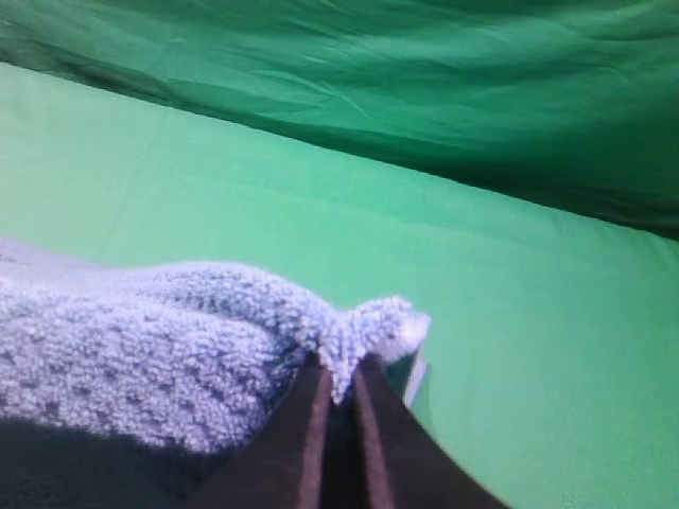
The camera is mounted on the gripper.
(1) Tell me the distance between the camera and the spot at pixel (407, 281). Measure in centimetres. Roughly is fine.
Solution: 51
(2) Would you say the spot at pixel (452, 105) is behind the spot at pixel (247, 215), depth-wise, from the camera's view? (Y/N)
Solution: N.
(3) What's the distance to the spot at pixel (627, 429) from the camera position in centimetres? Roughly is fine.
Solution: 46
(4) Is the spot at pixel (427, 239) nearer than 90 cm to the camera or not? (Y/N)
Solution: Y.
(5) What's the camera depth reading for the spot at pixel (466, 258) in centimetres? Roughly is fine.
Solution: 52
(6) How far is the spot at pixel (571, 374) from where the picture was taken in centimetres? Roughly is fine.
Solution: 48
